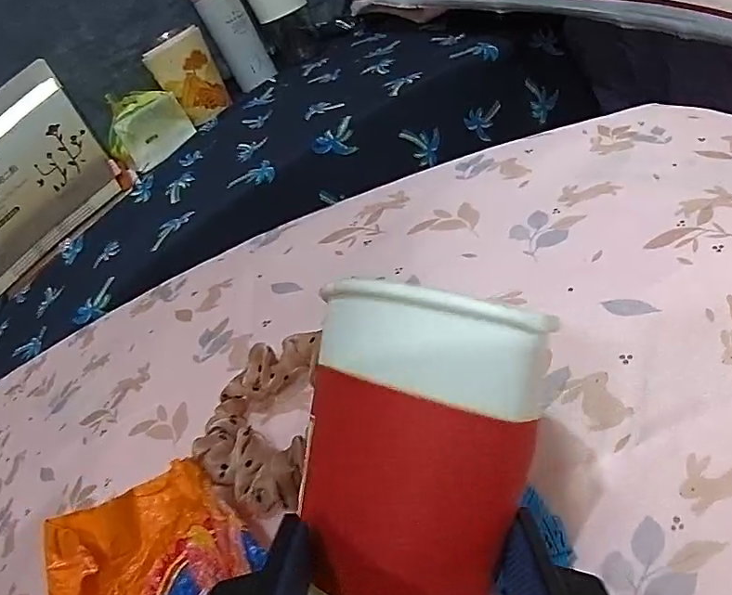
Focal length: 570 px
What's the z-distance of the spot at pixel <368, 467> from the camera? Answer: 4.2 in
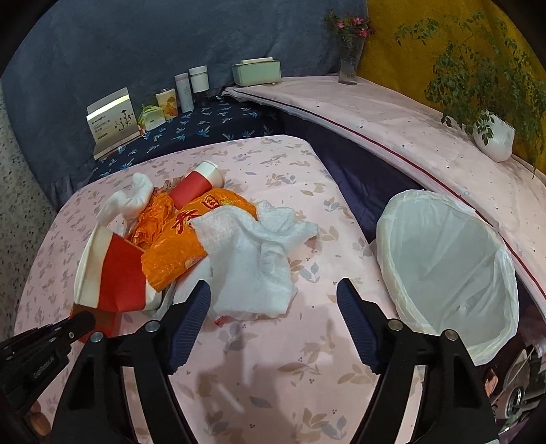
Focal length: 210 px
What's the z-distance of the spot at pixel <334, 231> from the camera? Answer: 9.5 in
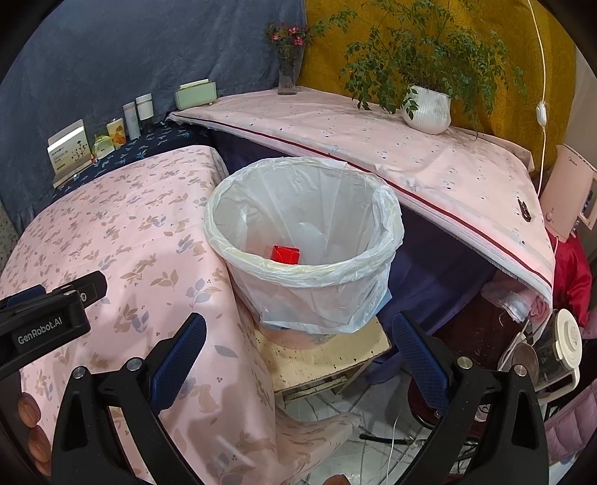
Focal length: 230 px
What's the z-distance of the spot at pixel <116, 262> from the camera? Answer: 8.8 in
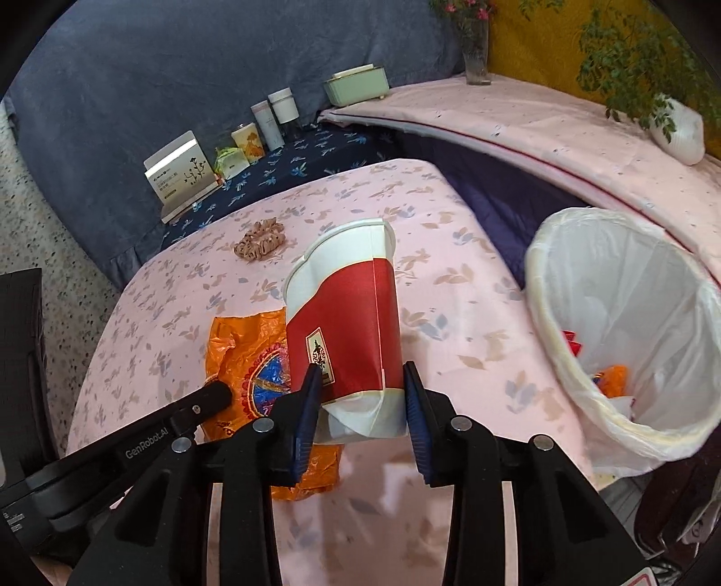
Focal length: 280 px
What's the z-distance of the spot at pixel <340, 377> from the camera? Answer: 4.3 in
